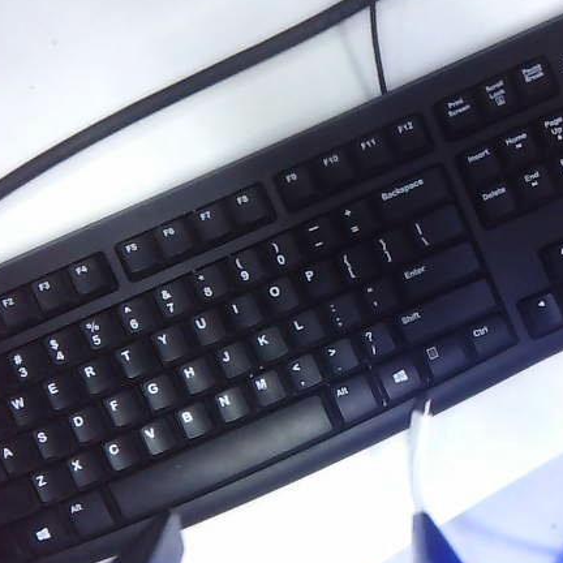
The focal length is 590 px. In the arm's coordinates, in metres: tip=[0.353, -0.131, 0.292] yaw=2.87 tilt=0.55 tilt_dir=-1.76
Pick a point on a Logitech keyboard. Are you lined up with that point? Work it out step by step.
Logitech keyboard: pixel (200, 348)
Going straight down, the gripper lands at: (350, 379)
Error right in the image ≈ -0.072 m
Error up in the image ≈ 0.013 m
Image right, in the arm's axes = (cos(yaw), sin(yaw)) = (cos(2.87), sin(2.87)) = (-0.963, 0.268)
Image up, in the arm's axes = (-sin(yaw), cos(yaw)) = (-0.268, -0.963)
Move = error right × image right + error up × image up = -0.072 × (-0.963, 0.268) + 0.013 × (-0.268, -0.963) = (0.066, -0.032) m
Target = tip + move = (0.353, -0.131) + (0.066, -0.032) = (0.419, -0.163) m
Length of the move = √(0.066² + (-0.032)²) = 0.073 m
Lined up (within 0.02 m)? 0.073 ≥ 0.02, so no
